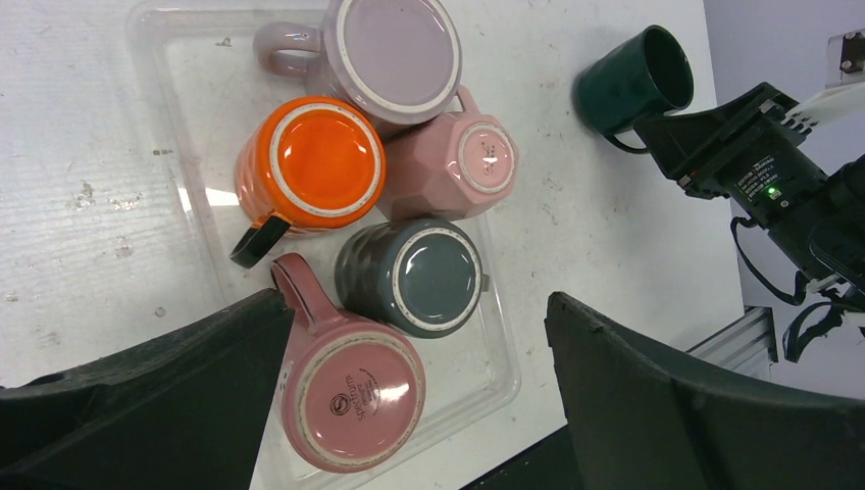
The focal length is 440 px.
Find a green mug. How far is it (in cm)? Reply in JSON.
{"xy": [634, 86], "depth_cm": 42.2}
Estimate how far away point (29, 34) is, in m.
0.268
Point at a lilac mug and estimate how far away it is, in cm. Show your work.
Pixel: (386, 63)
Edge pixels: (263, 67), (461, 67)
Span in the image = 461 − 263 = 198 px
True span ≈ 14.0 cm
Distance from the camera = focal length × true span ÷ span in the image = 440 × 14.0 ÷ 198 = 31.1 cm
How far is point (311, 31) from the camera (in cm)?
27.9
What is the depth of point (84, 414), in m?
0.063
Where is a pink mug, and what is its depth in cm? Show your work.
Pixel: (455, 157)
Edge pixels: (413, 131), (478, 214)
Span in the image = √((478 − 413)² + (214 − 131)²) = 105 px
True span ≈ 7.4 cm
Distance from the camera = focal length × true span ÷ span in the image = 440 × 7.4 ÷ 105 = 31.0 cm
